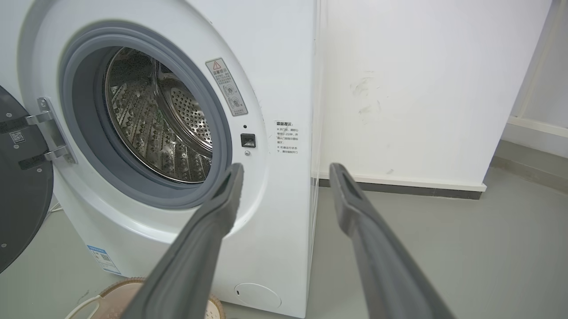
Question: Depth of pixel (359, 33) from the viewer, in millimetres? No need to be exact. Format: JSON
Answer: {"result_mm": 722}

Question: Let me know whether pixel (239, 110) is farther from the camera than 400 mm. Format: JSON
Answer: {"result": false}

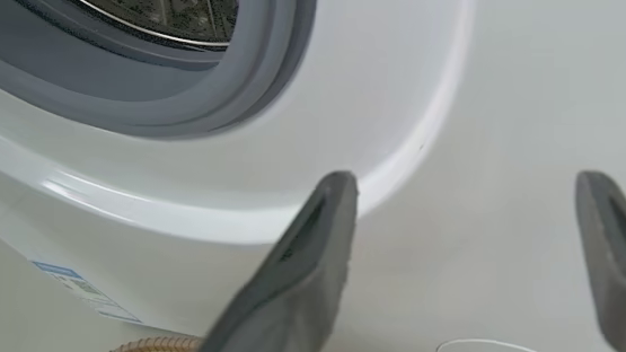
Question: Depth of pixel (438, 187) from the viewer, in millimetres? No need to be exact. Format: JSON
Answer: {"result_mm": 271}

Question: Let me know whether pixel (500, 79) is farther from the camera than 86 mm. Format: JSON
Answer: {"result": true}

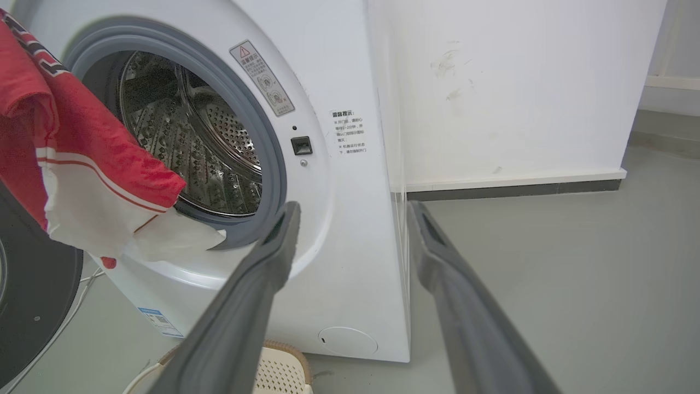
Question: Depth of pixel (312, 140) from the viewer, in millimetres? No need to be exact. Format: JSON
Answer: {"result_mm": 318}

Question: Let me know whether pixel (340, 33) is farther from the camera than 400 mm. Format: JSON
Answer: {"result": false}

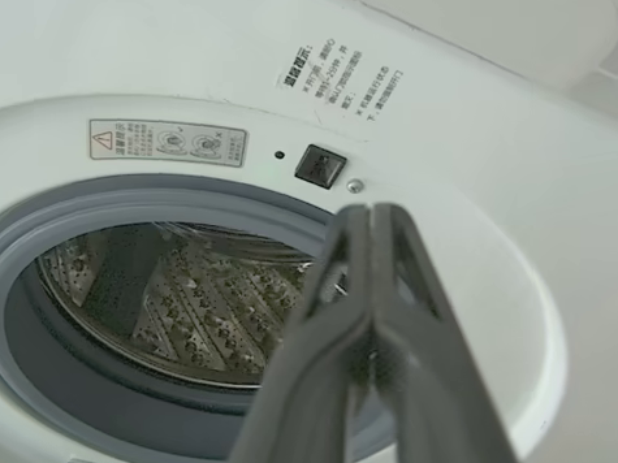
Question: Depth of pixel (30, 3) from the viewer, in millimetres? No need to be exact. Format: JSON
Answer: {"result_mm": 274}

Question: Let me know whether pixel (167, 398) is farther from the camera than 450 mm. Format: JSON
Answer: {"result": true}

